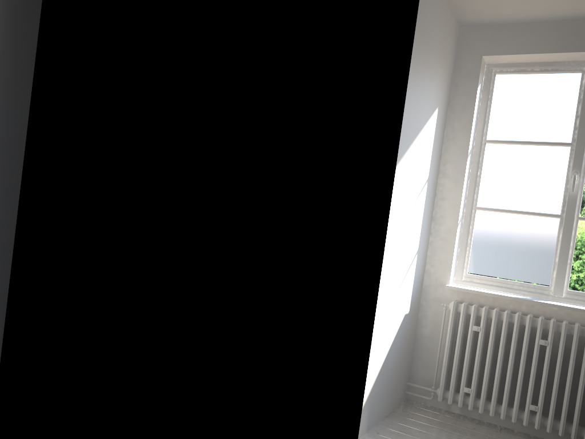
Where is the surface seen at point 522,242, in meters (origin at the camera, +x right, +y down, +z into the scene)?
(1.53, 0.02, 3.38)

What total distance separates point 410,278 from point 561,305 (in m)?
0.89

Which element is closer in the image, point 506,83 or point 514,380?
point 514,380

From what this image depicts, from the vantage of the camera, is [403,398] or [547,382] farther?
[403,398]

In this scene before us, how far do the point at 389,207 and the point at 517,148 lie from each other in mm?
1837

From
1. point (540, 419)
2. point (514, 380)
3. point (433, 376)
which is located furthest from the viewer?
point (433, 376)

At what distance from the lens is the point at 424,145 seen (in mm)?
3068

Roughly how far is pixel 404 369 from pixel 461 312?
0.54 meters

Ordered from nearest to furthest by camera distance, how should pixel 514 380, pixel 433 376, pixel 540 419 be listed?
pixel 540 419
pixel 514 380
pixel 433 376

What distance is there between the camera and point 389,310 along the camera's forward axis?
290 centimetres

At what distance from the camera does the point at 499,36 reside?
10.9 feet

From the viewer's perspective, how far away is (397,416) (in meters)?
3.15

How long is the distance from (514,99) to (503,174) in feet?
1.66

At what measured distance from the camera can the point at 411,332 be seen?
3.39 metres

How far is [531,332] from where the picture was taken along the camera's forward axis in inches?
124

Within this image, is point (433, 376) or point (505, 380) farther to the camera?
point (433, 376)

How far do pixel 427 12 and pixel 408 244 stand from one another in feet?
4.28

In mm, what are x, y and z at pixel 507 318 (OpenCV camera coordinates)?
(1313, 481, 3091)

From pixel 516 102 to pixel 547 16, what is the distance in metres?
0.54

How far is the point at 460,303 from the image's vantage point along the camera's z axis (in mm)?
3371

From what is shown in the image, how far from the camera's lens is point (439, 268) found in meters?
3.45

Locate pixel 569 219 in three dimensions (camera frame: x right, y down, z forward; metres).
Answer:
(1.76, -0.13, 3.22)

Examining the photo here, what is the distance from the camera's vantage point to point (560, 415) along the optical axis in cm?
307
